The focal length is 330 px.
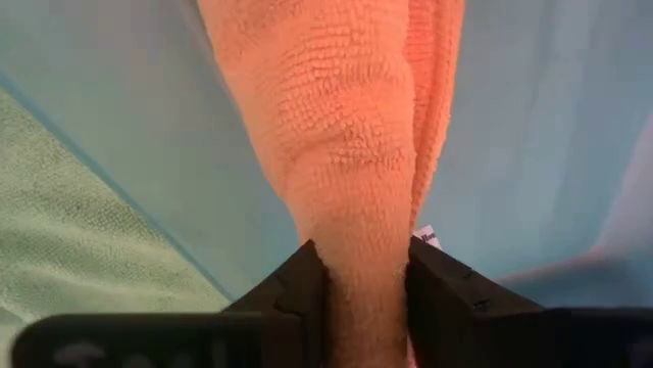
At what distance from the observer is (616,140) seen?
0.154 metres

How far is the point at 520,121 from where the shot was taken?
14.1 cm

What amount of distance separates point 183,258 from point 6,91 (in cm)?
9.6

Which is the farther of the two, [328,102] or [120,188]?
[120,188]

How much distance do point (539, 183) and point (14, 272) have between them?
0.836ft

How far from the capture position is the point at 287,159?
94 millimetres

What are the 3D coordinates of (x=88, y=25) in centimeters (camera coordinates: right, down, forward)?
(-7.2, -4.8, 9.8)

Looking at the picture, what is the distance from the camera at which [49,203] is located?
5.35 inches

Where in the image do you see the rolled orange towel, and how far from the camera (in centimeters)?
(347, 184), 8.4 centimeters

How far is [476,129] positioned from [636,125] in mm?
77

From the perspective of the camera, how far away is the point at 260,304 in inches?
2.37

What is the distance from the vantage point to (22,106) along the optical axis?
109mm

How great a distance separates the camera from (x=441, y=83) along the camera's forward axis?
111mm

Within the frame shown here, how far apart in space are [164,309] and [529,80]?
217 millimetres

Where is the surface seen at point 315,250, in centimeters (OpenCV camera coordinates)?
(-0.3, 1.7, 8.5)

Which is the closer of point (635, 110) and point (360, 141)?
point (360, 141)

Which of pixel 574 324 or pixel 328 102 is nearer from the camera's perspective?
pixel 574 324

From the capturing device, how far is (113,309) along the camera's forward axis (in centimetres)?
18.4
